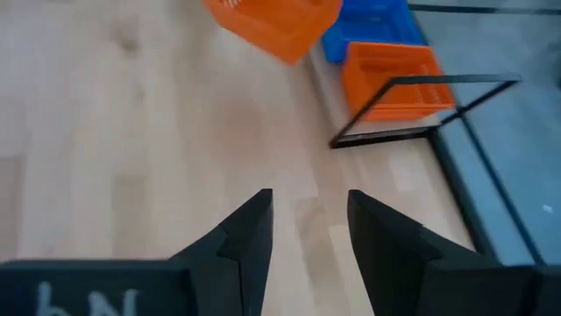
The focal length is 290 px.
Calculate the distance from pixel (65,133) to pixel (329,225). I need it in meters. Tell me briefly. Close to 0.391 meters.
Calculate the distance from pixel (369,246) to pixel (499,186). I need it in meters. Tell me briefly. Close to 2.032 meters.
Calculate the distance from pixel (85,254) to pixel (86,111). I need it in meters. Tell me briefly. Close to 0.198 meters.
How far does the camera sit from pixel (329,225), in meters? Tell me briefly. It's roughly 0.425 meters from the lens.
